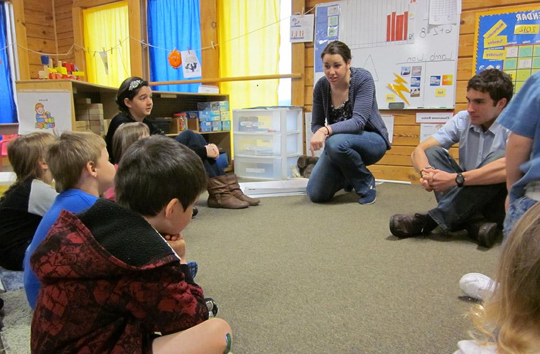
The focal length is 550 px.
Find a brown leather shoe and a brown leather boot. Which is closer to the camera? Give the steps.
Brown leather shoe: at (408, 225), depth ~ 277.4 cm
Brown leather boot: at (223, 195), depth ~ 360.4 cm
Depths: 277.4 < 360.4
Closer: brown leather shoe
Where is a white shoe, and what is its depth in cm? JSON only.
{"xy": [477, 285], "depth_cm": 210.4}
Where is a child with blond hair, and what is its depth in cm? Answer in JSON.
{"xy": [72, 185], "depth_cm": 203.6}
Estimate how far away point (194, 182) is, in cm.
163.6
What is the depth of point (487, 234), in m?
2.578
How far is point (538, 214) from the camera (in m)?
1.376
